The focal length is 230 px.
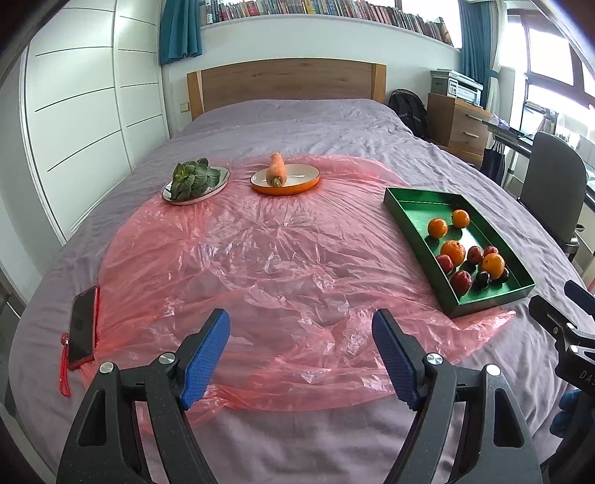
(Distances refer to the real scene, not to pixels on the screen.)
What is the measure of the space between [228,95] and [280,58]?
0.495 m

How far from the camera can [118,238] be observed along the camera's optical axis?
0.346 meters

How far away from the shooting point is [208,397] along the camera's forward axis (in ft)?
0.599

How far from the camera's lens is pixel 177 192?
18.88 inches

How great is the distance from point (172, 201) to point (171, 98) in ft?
5.450

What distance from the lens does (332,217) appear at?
40.2cm

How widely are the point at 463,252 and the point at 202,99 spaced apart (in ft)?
6.301

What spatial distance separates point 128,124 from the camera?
991 millimetres

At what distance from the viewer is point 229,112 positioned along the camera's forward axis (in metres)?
1.233

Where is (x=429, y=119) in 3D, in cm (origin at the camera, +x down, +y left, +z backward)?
(-114.7, -113.6, -150.0)

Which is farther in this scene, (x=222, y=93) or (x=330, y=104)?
(x=222, y=93)

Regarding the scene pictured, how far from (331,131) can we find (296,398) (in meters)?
1.057

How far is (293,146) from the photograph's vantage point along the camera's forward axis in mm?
766

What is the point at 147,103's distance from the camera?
44.92 inches

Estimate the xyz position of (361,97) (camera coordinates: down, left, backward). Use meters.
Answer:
(-1.205, -0.491, -1.443)

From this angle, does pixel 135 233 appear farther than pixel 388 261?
Yes

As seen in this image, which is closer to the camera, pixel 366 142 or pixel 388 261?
pixel 388 261

